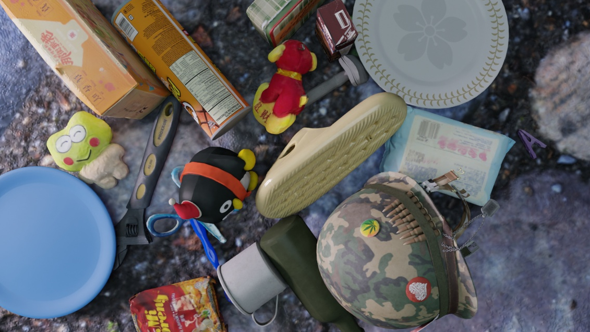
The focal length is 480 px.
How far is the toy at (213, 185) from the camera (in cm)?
67.1
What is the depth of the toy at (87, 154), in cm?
69.9
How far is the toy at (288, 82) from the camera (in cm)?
68.1
